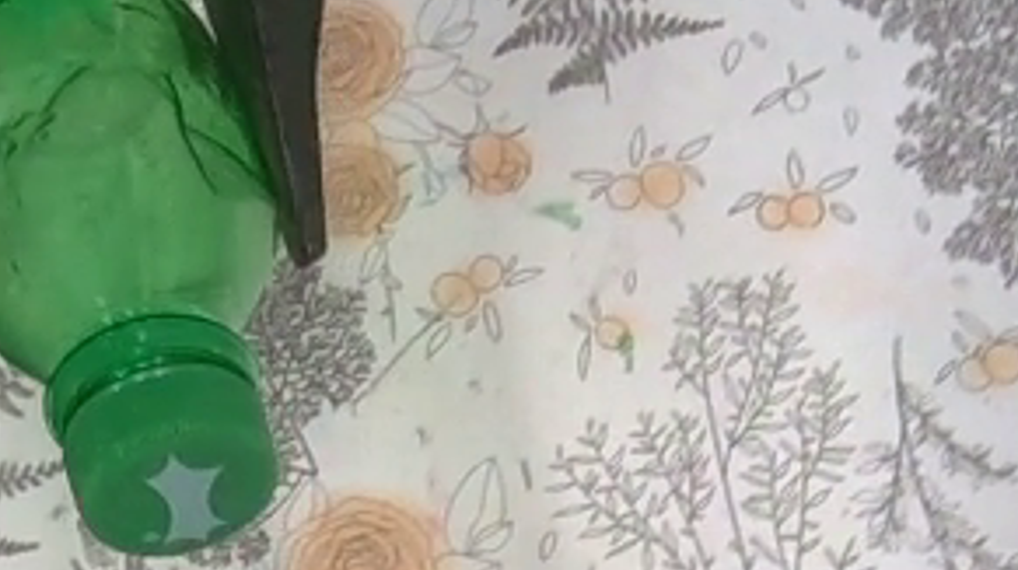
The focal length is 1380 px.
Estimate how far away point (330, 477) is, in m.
0.35
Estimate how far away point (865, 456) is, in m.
0.33
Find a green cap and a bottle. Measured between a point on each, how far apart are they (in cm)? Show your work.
Green cap: at (152, 403), depth ≈ 19.1 cm
Bottle: at (99, 222), depth ≈ 20.8 cm
Offset across the image ≈ 3.0 cm
Depth offset = 20.8 - 19.1 = 1.7 cm
Distance = sqrt(offset across the image^2 + depth offset^2) = sqrt(3.0^2 + 1.7^2) = 3.4 cm
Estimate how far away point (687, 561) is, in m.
0.33
